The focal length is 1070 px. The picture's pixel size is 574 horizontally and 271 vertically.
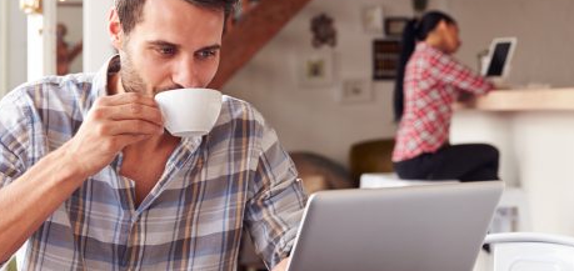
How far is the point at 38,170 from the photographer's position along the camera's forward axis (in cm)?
141

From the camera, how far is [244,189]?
1738mm

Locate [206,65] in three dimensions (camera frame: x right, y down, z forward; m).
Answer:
(-0.12, -0.10, 1.57)

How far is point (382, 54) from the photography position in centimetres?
814

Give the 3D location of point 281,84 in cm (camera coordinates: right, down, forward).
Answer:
(-4, -38, 788)

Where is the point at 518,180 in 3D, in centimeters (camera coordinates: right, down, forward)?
(106, 21, 496)

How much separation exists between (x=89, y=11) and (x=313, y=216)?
116 inches

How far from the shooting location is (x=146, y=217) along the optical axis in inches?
64.4

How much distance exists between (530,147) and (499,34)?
308 centimetres

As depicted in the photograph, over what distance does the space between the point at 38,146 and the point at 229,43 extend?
550 cm

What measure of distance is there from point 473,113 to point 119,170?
3974mm

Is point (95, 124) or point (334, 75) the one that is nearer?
point (95, 124)

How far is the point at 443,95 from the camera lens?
5119mm

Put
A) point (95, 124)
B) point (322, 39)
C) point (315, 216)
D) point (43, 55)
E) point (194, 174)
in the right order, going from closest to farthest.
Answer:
point (315, 216)
point (95, 124)
point (194, 174)
point (43, 55)
point (322, 39)

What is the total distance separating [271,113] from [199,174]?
6.15 m

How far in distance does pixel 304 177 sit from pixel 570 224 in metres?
2.85

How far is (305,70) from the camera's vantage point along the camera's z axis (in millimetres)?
7936

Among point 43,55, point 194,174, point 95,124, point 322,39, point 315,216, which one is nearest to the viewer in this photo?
point 315,216

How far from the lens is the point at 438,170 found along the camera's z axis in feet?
16.7

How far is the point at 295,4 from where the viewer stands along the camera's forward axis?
23.9 feet

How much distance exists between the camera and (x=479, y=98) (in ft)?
16.5

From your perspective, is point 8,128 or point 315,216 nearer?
point 315,216
